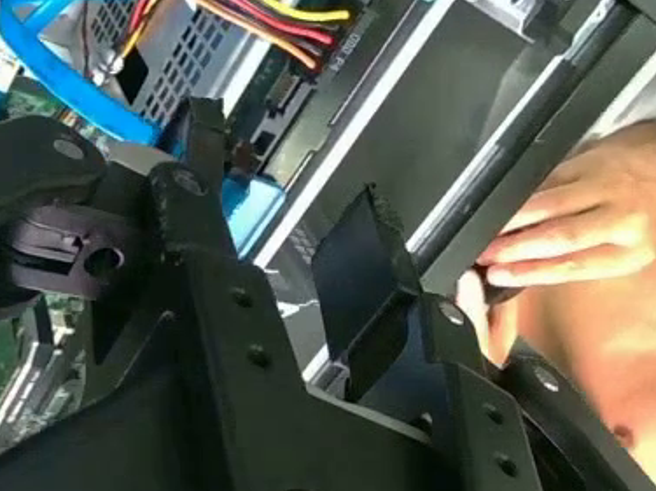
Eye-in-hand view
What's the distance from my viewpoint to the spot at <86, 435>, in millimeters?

67 millimeters

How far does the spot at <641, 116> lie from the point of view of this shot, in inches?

34.6 inches

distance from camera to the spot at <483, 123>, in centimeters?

22.7 centimeters

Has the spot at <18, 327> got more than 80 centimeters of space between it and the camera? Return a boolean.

false

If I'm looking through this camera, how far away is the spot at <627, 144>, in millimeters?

545 millimeters

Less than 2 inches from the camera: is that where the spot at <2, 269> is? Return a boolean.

false

